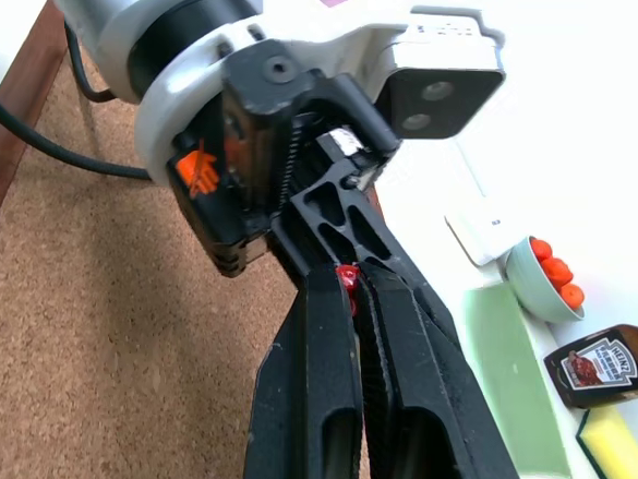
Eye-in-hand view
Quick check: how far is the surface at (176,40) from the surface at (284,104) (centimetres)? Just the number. 5.0
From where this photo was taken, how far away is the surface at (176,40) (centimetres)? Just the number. 11.5
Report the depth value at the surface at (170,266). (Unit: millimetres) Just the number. 199
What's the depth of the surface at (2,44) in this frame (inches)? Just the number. 8.0
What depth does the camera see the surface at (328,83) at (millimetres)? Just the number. 101
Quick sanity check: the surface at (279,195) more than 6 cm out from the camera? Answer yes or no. yes
